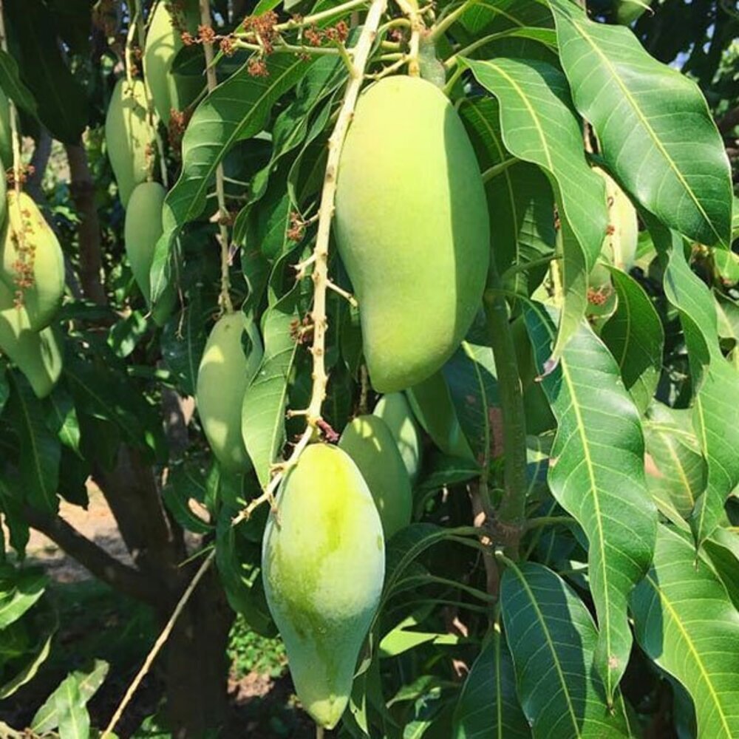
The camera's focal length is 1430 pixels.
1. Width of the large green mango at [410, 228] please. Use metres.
0.074 m.
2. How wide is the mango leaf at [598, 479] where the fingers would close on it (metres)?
0.049 m.
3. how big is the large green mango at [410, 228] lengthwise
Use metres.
0.151 m.
